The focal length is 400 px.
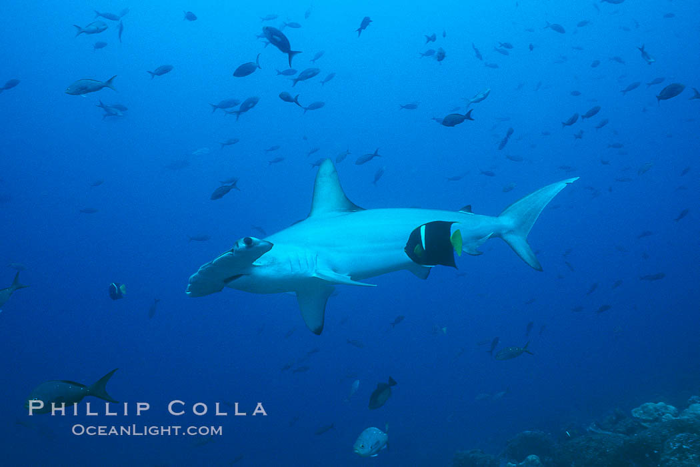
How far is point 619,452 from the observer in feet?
19.2

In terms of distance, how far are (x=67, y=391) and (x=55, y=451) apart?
28224 mm

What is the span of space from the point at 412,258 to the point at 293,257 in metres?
1.22

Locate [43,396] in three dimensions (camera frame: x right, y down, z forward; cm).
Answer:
(-299, 159, 390)

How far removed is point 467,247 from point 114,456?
92.9 feet

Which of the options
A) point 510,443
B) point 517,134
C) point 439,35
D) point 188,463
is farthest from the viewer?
point 517,134

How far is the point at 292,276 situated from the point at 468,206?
76.7 inches

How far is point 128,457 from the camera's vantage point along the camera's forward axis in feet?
76.8

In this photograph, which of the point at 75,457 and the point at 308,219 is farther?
the point at 75,457

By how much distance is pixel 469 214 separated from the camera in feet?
12.2

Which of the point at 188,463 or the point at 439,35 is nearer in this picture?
the point at 188,463

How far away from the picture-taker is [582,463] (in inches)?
241

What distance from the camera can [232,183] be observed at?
8195mm

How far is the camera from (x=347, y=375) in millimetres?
11539

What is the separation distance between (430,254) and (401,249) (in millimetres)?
1445

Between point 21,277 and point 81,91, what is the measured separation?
3272 cm

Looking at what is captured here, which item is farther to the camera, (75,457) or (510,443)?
(75,457)

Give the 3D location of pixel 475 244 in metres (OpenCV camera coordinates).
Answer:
(1.13, 0.10, 3.60)

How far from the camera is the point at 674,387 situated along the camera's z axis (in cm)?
1764

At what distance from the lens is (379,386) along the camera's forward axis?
16.5ft

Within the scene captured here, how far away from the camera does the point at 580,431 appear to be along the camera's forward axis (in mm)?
10375

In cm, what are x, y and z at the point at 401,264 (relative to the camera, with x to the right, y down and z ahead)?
(44, 27, 343)

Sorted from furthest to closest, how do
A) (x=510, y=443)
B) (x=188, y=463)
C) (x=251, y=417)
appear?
1. (x=251, y=417)
2. (x=188, y=463)
3. (x=510, y=443)
